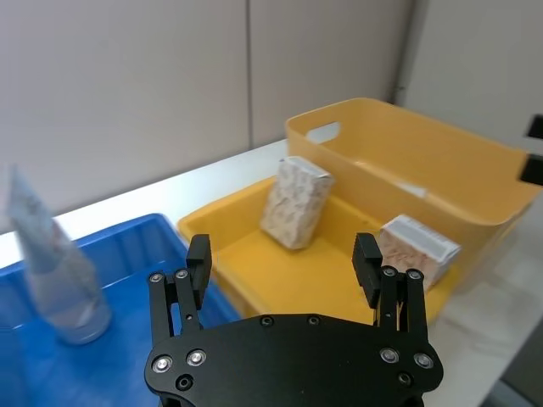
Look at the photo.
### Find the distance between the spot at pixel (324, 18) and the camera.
57.0 cm

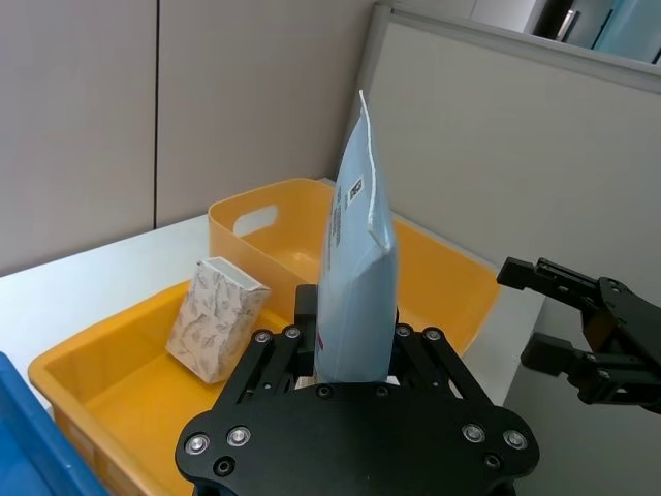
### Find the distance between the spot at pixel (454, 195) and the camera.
71.2 cm

